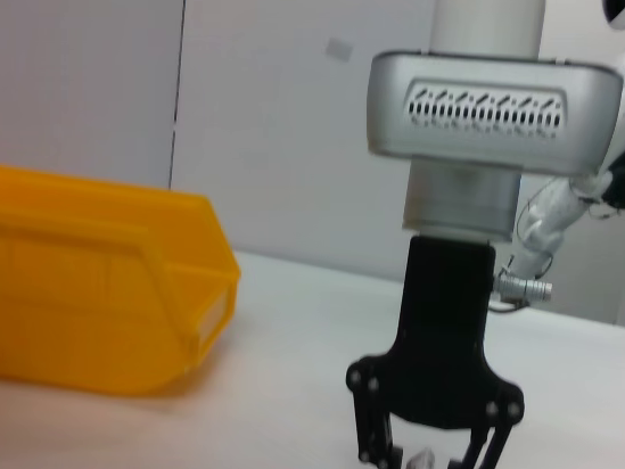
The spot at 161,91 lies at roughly 83.7 centimeters from the camera.
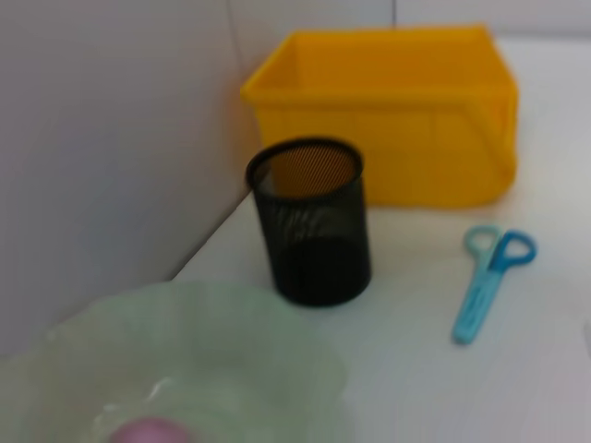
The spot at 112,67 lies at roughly 38.1 centimeters from the camera.
